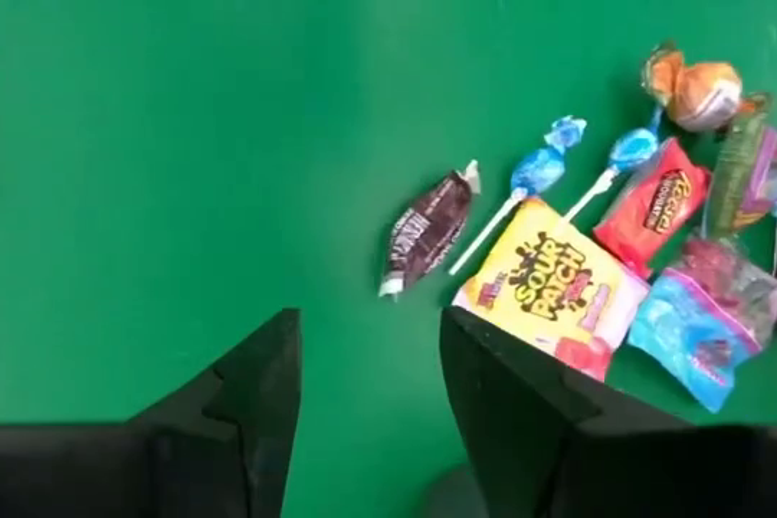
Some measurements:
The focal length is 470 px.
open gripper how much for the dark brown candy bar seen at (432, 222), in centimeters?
2.6 cm.
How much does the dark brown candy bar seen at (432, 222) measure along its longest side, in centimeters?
7.4 cm.
